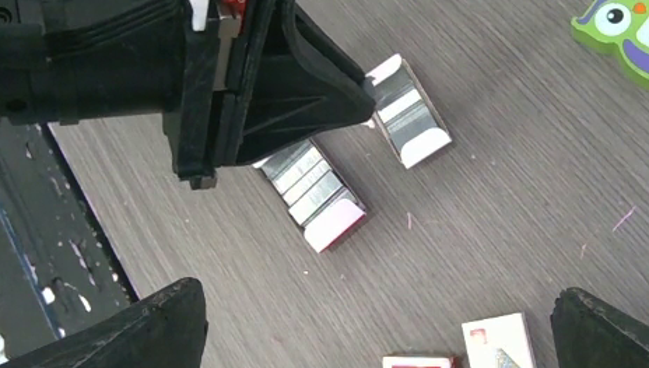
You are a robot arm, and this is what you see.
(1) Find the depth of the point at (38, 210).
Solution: 46 centimetres
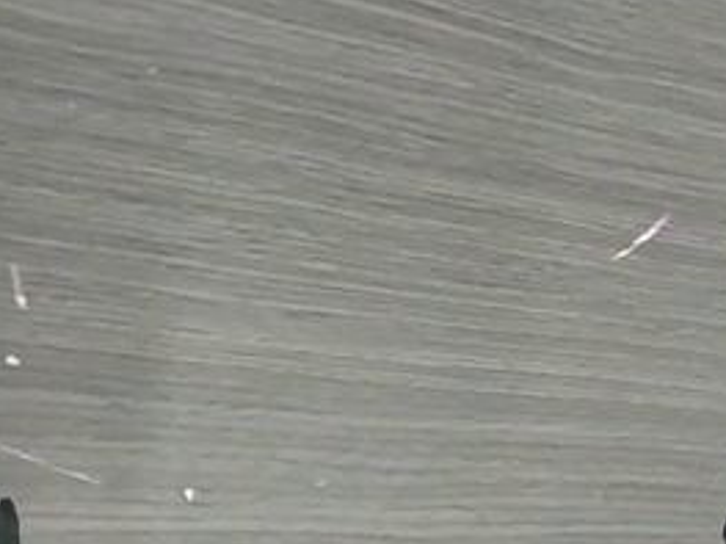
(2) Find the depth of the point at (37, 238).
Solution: 29 centimetres
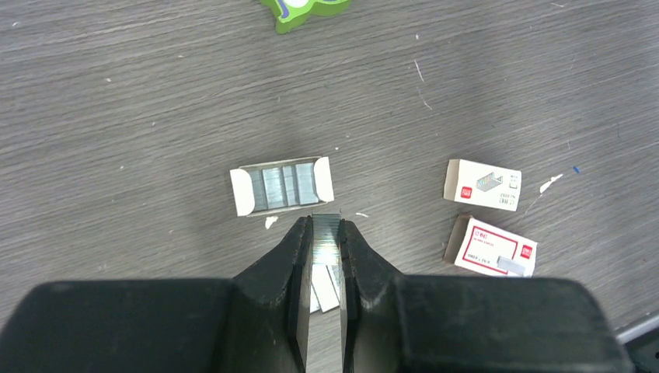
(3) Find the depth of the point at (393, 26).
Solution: 24 centimetres
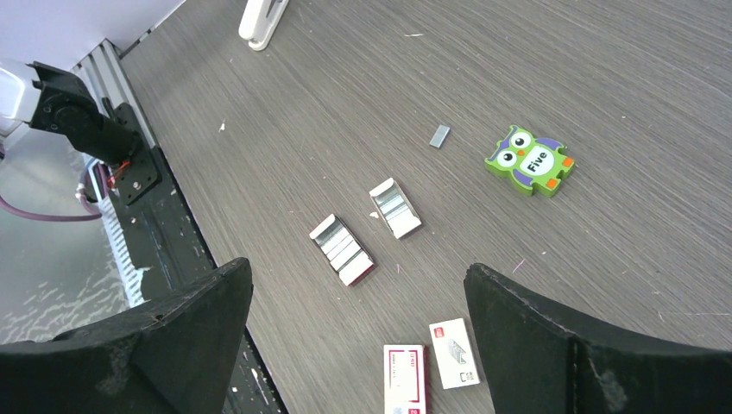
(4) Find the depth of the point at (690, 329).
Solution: 29 centimetres
